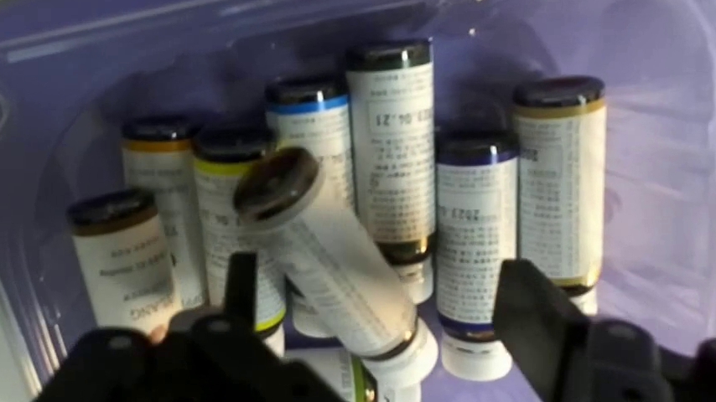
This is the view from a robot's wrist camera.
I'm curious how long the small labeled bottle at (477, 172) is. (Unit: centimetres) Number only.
6.2

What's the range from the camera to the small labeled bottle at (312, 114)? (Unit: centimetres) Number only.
16.7

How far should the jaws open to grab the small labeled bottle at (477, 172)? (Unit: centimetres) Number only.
2.2

